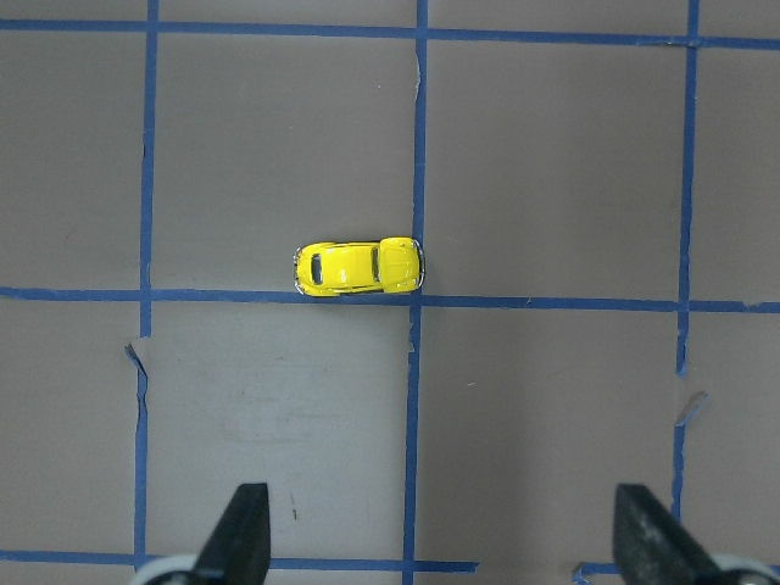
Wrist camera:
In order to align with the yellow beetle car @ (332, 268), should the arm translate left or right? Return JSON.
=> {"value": "left"}
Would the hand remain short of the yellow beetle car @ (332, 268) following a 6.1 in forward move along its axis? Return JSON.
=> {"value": true}
